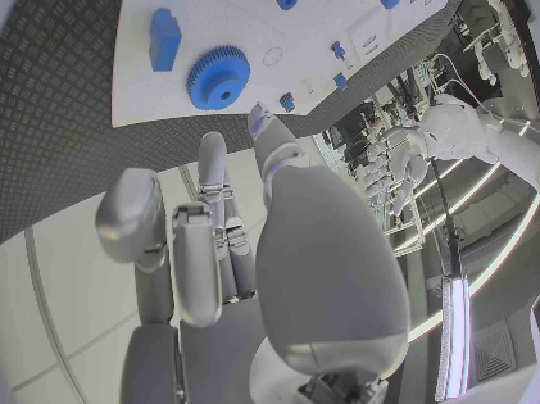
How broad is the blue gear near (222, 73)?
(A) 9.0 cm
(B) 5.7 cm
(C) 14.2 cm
B
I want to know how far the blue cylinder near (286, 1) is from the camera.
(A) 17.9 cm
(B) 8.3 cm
B
